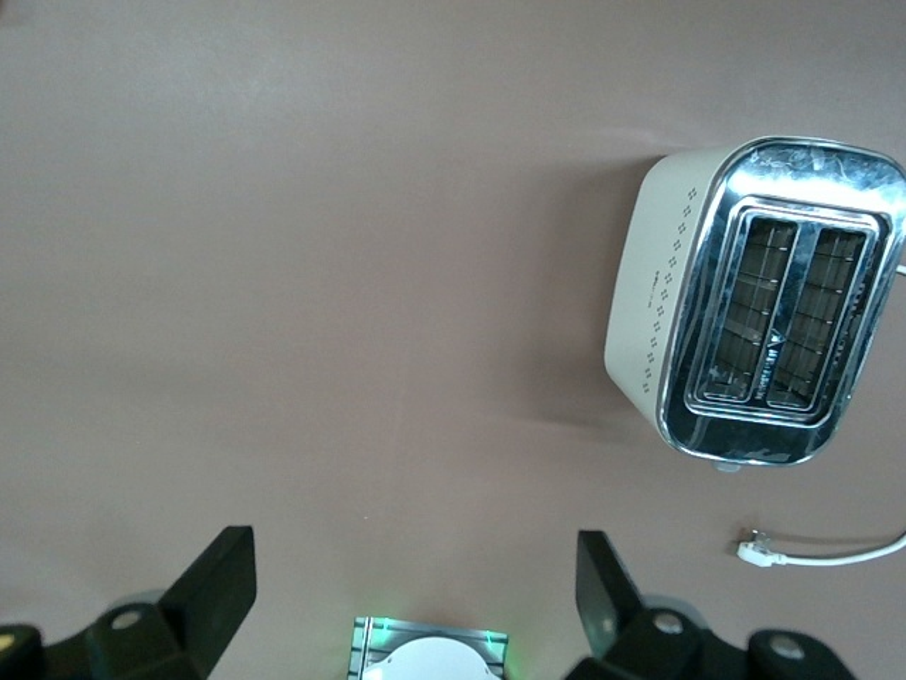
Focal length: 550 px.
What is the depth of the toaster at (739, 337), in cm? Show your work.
Actual span: about 24.5 cm
Opposite edges: (708, 458), (791, 137)
Apparent span = sqrt((791 - 708)^2 + (458 - 137)^2) = 332 px
Distance from the camera = focal length * actual span / apparent span = 550 * 24.5 / 332 = 40.6 cm
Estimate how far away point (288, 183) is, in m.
0.546
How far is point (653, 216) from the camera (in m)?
0.495
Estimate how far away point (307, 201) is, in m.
0.551
